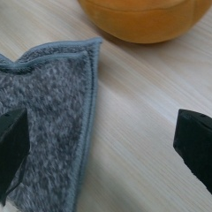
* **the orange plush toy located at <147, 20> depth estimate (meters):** 0.155
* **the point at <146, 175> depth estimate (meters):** 0.157
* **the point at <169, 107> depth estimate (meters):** 0.182
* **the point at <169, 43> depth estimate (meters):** 0.213
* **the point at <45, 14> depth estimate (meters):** 0.237
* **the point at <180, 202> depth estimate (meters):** 0.149
